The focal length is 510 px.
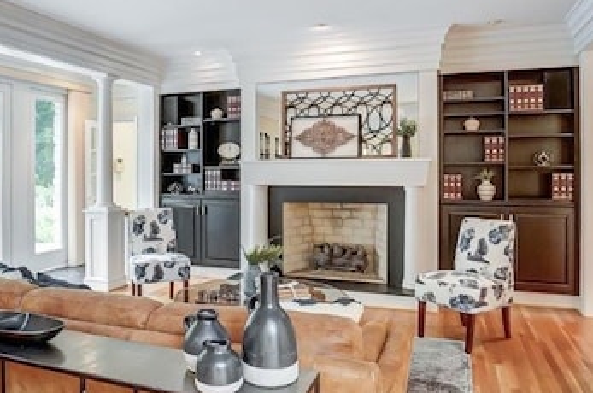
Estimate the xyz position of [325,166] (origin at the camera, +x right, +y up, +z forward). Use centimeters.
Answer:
(29, 32, 534)

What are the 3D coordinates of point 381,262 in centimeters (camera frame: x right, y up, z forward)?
(88, -68, 552)

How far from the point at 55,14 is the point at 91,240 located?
2.44m

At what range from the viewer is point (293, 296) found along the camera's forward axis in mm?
3769

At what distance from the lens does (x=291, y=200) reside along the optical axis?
5678 mm

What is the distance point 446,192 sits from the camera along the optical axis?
5.31 m

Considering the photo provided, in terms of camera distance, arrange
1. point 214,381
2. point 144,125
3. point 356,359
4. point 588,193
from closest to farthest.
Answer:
point 214,381, point 356,359, point 588,193, point 144,125

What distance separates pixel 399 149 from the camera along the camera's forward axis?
5172 millimetres

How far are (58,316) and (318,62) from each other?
393 cm

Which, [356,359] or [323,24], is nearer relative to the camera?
[356,359]

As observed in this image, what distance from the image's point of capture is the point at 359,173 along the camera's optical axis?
5.22m

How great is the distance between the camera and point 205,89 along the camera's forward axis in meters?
6.08

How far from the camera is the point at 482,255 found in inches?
163

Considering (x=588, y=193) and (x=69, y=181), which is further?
(x=69, y=181)

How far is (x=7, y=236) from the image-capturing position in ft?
18.8

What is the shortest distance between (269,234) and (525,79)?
121 inches

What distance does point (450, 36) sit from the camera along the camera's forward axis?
16.7 ft

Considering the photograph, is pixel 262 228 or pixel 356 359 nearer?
pixel 356 359

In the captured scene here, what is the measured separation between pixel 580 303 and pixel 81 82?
6.16m

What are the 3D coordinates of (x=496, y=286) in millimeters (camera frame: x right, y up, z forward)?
(1440, -643, 3881)

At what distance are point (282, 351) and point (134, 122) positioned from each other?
249 inches

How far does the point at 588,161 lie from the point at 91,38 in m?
4.84

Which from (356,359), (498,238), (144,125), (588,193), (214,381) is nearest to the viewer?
(214,381)
